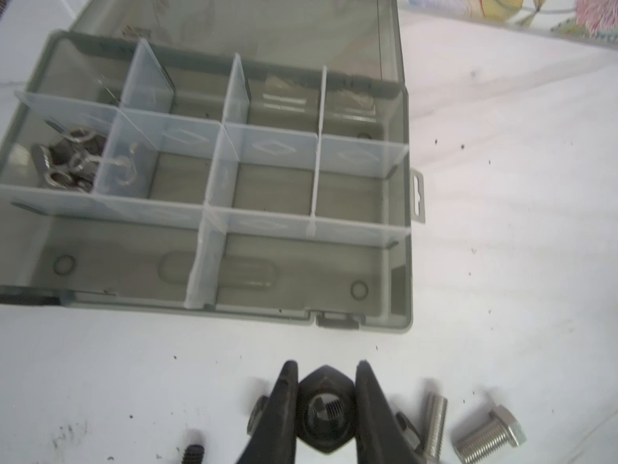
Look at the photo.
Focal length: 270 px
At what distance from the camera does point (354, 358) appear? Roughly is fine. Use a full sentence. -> Point (354, 358) appears at a camera distance of 219mm.
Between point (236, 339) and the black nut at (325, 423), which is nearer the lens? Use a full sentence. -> The black nut at (325, 423) and point (236, 339) differ in depth, and the closer of them is the black nut at (325, 423).
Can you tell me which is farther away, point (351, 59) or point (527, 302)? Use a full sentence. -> Comparing how far point (351, 59) and point (527, 302) are from the camera, the farther is point (351, 59).
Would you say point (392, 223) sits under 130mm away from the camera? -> No.
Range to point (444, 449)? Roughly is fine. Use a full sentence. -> Point (444, 449) sits 204mm from the camera.
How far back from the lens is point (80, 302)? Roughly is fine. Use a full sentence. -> The camera sees point (80, 302) at a depth of 178mm.
